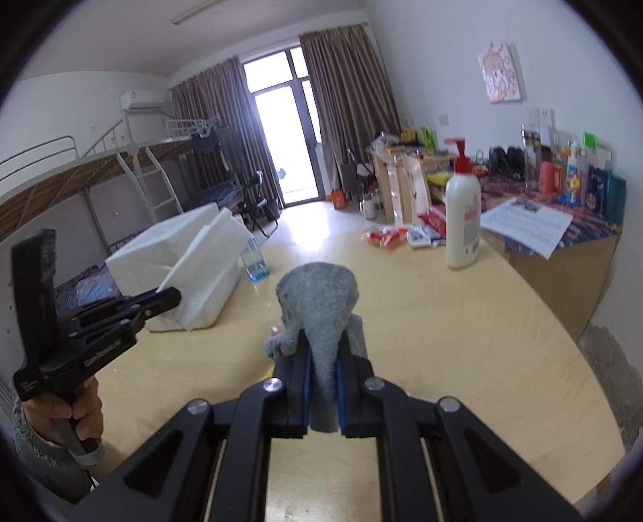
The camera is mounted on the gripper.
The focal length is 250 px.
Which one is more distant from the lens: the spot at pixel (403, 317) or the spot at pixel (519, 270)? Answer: spot at pixel (519, 270)
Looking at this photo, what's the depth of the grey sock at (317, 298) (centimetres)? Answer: 10.3
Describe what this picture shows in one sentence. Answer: A black gripper holds a grey cloth item over a pale wooden table in a room with a loft bed, brown curtains, a glass door and a cluttered desk.
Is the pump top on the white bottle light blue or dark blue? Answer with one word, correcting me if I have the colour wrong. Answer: Red
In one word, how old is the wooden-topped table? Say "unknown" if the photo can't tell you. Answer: Unknown
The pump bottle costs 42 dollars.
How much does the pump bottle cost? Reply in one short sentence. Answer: The pump bottle costs 42 dollars.
